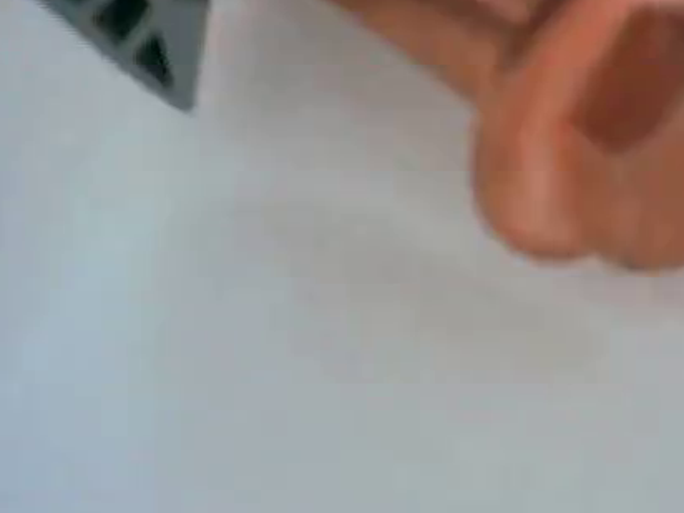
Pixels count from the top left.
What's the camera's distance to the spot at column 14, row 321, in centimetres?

13.0

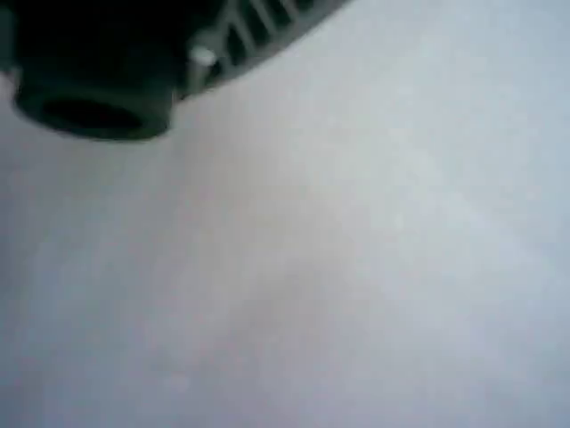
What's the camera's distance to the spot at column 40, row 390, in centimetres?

19.8

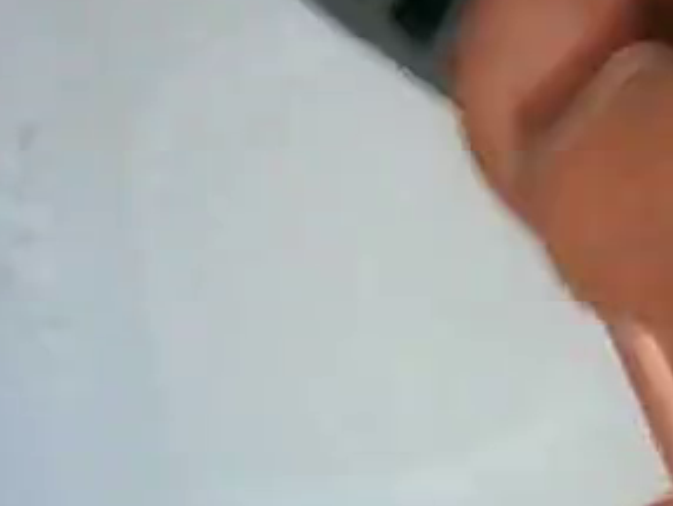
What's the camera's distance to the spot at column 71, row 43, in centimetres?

22.9

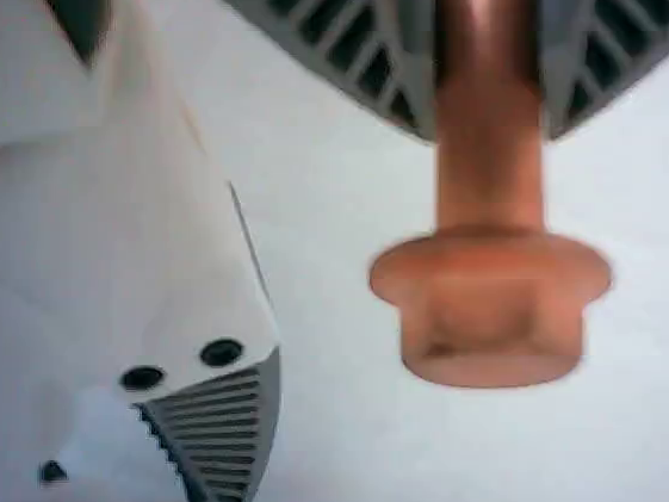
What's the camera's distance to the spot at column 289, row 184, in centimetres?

21.3

